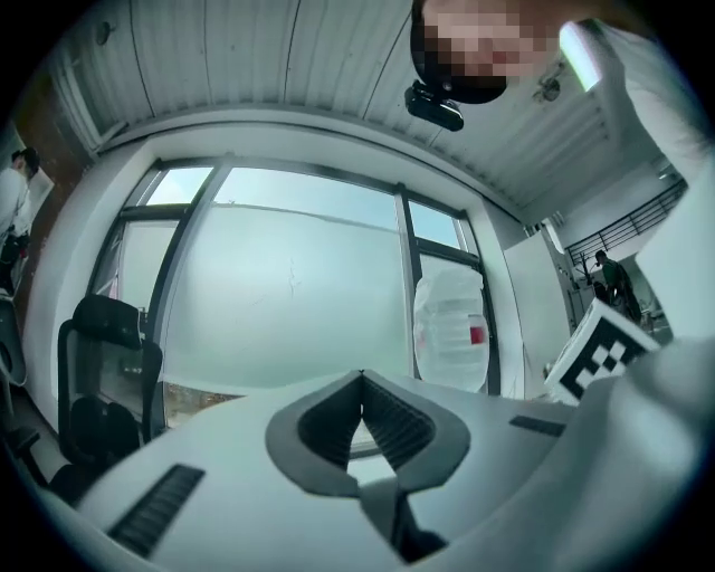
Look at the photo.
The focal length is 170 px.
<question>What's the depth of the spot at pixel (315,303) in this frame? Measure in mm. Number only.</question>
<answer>993</answer>
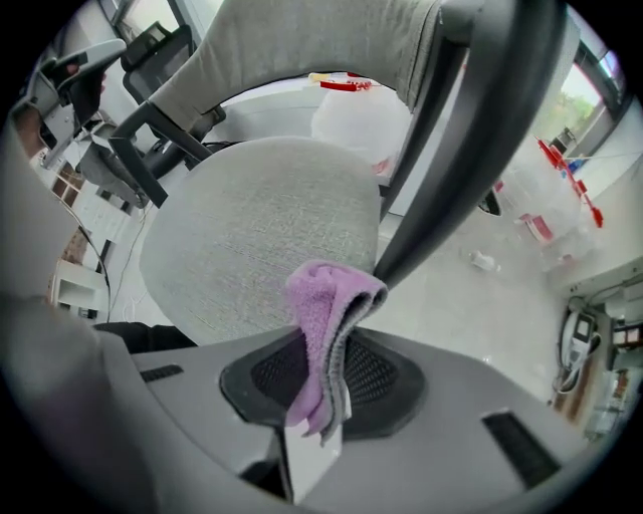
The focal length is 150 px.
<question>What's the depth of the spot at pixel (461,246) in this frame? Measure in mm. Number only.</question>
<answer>624</answer>
